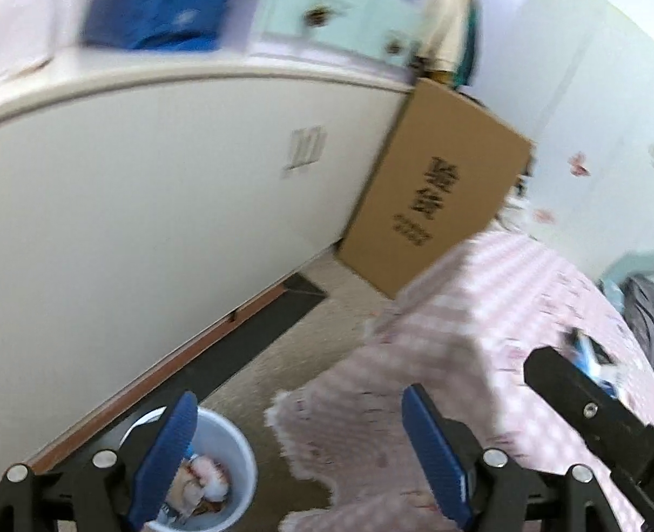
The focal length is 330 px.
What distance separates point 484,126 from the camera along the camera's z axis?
914mm

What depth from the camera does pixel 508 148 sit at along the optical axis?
2.960 feet

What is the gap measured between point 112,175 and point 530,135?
1.749 m

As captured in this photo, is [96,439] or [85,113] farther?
[96,439]

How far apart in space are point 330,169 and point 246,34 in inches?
18.27

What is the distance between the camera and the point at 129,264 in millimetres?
490

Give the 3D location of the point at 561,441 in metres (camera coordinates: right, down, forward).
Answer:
(0.195, 0.131, 0.189)

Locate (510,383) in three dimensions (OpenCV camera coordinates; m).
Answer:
(0.143, 0.085, 0.216)

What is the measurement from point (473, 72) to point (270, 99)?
3.690 ft

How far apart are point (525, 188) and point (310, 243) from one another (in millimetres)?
1185

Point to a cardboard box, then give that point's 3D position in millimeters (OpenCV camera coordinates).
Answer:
(435, 186), at (378, -280, 1094)

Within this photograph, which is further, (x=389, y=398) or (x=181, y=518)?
(x=181, y=518)

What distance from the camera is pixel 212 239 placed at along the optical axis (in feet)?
2.181

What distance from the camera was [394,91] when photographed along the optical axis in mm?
934

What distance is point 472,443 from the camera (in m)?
0.077

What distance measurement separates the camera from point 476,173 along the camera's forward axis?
3.271 ft

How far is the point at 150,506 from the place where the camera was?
5.8 centimetres

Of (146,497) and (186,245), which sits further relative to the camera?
(186,245)
